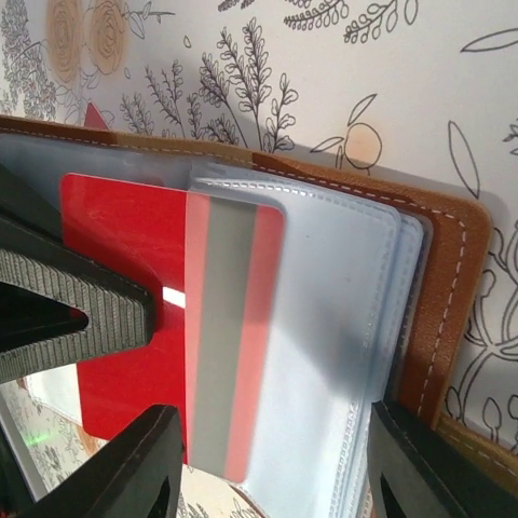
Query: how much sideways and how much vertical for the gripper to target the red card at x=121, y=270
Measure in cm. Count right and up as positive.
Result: -4.1, 1.9
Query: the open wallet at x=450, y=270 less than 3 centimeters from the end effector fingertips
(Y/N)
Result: N
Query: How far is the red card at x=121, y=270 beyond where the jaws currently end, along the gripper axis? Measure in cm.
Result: 3.3
